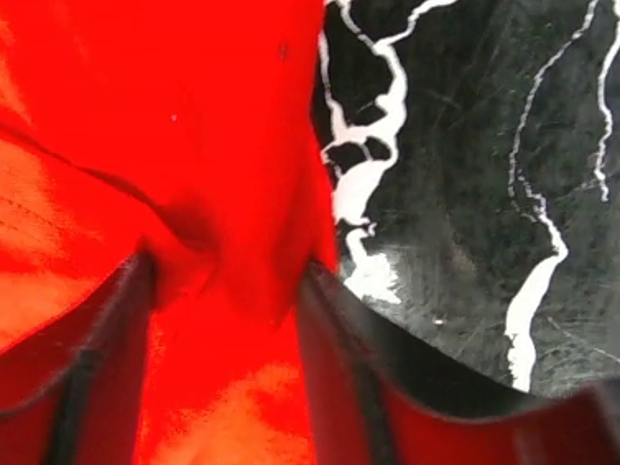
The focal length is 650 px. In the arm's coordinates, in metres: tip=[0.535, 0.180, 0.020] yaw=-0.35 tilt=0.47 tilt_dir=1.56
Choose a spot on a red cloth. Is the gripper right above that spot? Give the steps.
Red cloth: at (9, 27)
Going straight down, the gripper lands at: (221, 269)
Error right in the picture: about -0.039 m
Error up in the picture: about 0.056 m
Picture right, in the arm's axes = (cos(yaw), sin(yaw)) = (cos(-0.35), sin(-0.35)) = (0.939, -0.343)
Picture up, in the arm's axes = (-sin(yaw), cos(yaw)) = (0.343, 0.939)
Move = error right * picture right + error up * picture up = -0.039 * (0.939, -0.343) + 0.056 * (0.343, 0.939) = (-0.017, 0.066) m
Target = tip + move = (0.535, 0.180) + (-0.017, 0.066) = (0.518, 0.246) m
Distance to move = sqrt((-0.017)^2 + 0.066^2) = 0.068 m
Lined up (within 0.02 m)? 0.068 >= 0.02, so no
